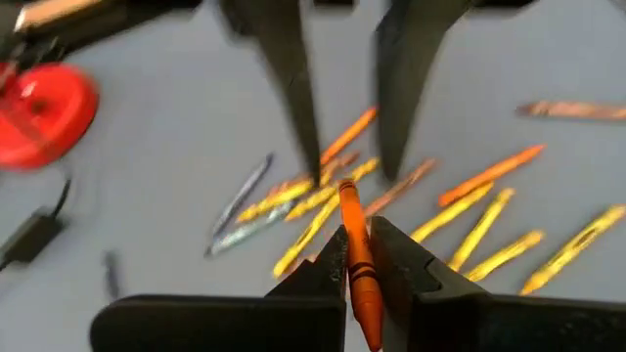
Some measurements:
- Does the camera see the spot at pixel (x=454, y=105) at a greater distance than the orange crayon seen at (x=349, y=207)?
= yes
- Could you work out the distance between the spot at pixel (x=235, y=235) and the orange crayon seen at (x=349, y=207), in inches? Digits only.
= 7.4
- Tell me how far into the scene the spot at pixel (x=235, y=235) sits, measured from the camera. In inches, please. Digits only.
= 11.0
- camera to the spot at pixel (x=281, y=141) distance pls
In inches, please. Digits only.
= 12.5
